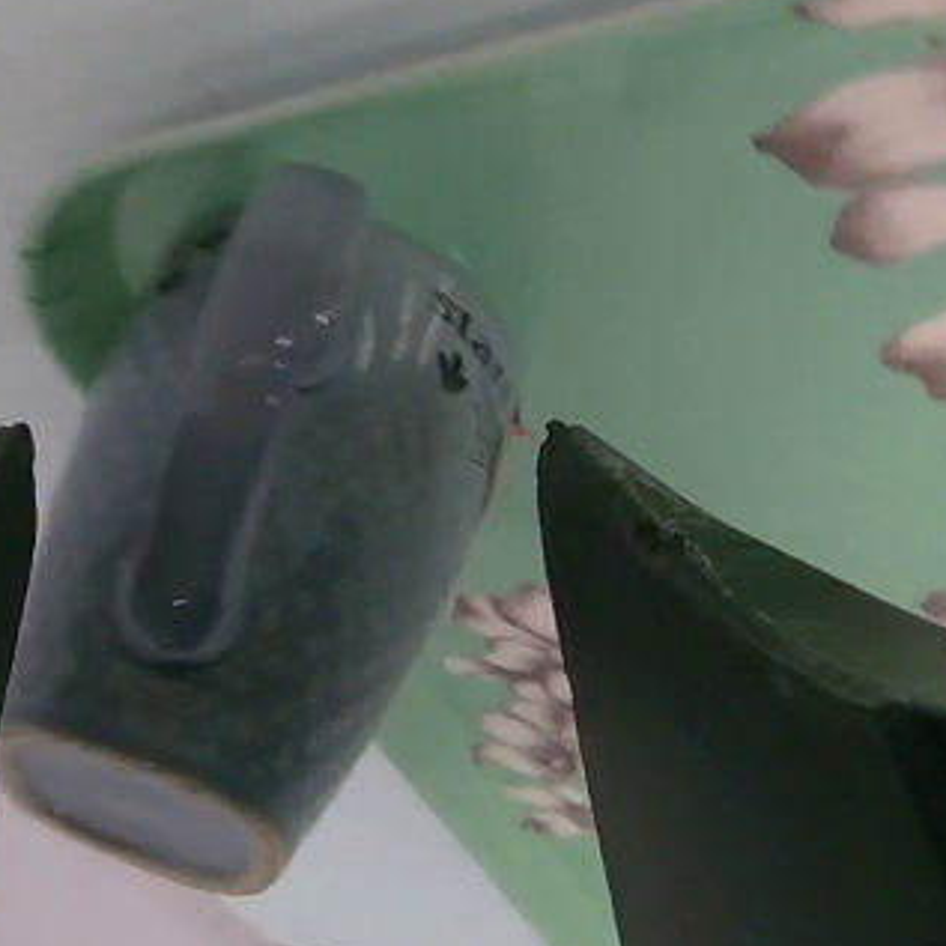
To put the green floral tray located at (831,264) at the image centre by sliding the object itself, should it move left or right?
left

Which side of the frame, right or left, holds the grey-blue mug located at (264,562)?
left

